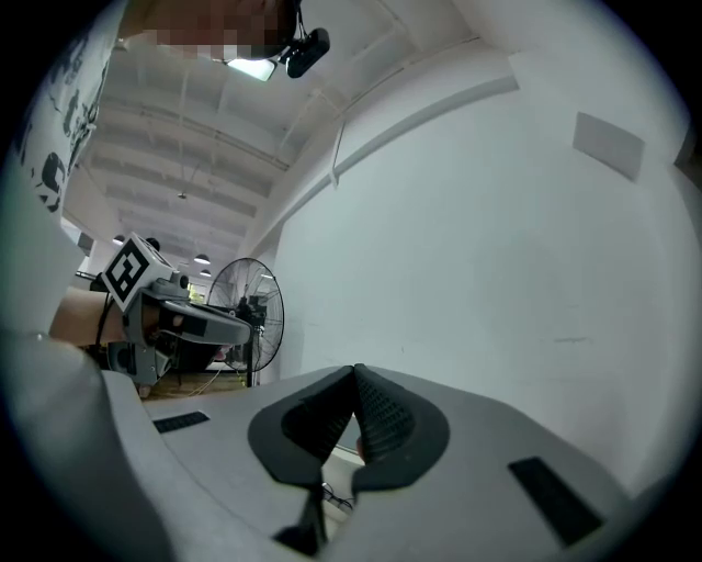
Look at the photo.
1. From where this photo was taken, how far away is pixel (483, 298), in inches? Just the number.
15.2
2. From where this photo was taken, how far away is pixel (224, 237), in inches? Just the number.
153.4
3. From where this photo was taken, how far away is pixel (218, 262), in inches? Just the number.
175.8
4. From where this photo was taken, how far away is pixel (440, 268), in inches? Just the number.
19.4
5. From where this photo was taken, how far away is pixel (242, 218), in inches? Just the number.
144.4
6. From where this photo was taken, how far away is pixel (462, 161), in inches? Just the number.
19.0
